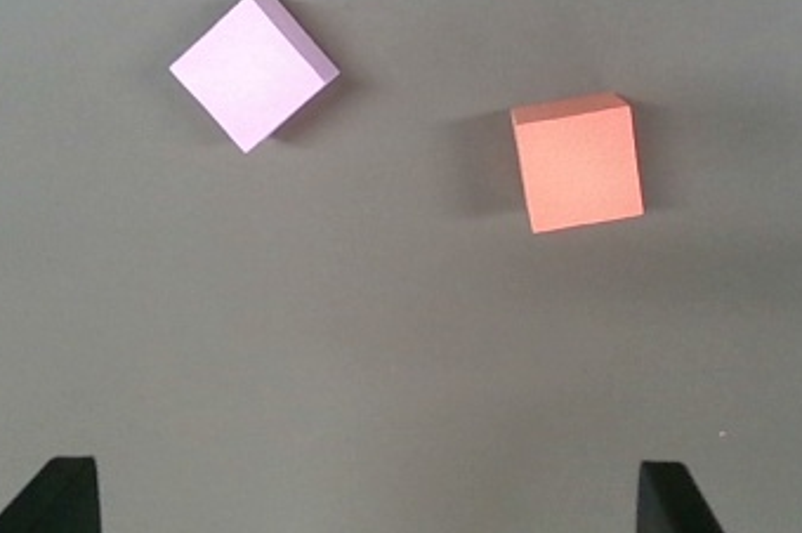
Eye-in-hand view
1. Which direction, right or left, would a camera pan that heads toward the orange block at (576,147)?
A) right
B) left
A
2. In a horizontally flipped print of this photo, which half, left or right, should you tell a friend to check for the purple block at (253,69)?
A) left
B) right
B
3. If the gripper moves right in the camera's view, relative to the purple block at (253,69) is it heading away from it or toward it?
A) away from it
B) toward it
A
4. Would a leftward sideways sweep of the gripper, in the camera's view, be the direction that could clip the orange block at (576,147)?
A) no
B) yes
A
